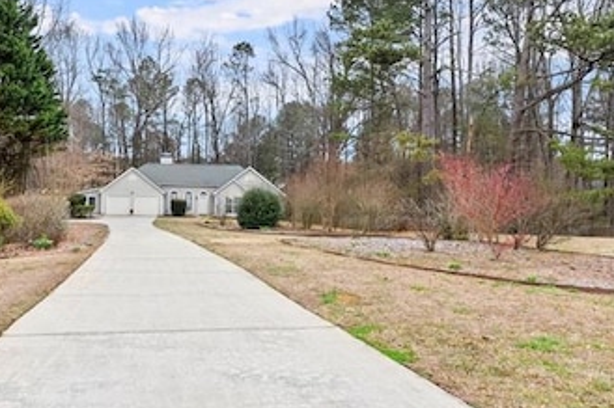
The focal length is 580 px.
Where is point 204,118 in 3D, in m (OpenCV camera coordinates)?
(-9.05, -7.44, 49.66)

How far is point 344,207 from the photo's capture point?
24740 mm

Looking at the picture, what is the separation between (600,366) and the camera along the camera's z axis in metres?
5.02

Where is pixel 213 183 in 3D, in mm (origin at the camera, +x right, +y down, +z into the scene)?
(-7347, -1589, 44300)

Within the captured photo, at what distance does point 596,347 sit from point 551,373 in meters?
1.20

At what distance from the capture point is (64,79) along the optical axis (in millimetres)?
35370

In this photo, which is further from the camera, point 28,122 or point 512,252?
point 28,122

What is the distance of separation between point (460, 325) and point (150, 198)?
38142 mm

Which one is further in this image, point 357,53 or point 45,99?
point 357,53

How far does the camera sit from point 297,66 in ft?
136

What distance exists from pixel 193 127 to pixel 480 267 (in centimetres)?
4115

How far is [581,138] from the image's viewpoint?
91.4 ft

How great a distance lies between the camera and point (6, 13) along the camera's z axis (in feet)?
65.9

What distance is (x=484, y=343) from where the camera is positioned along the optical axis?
18.3 ft

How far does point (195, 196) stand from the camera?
144 ft

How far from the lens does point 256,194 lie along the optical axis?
27303mm

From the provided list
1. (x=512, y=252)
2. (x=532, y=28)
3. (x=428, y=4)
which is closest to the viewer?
(x=512, y=252)

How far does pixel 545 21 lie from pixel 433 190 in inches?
304

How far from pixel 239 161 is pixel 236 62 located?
8625mm

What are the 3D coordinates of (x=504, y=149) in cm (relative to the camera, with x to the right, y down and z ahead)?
(986, -279, 3256)

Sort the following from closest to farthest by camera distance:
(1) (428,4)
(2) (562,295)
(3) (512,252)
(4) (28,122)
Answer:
(2) (562,295)
(3) (512,252)
(4) (28,122)
(1) (428,4)

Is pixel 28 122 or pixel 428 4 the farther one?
pixel 428 4

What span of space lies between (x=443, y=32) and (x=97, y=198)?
2600cm
